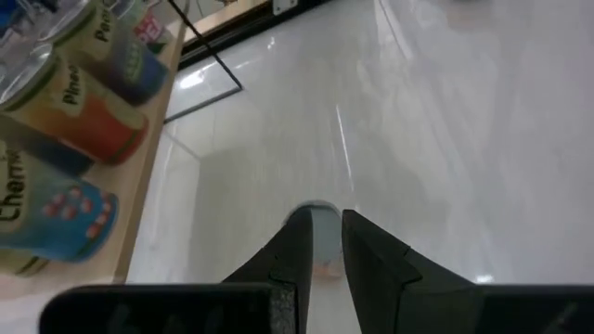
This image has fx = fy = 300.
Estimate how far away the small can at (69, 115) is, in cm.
25.4
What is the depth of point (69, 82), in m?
0.242
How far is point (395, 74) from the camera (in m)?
0.398
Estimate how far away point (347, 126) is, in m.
0.390
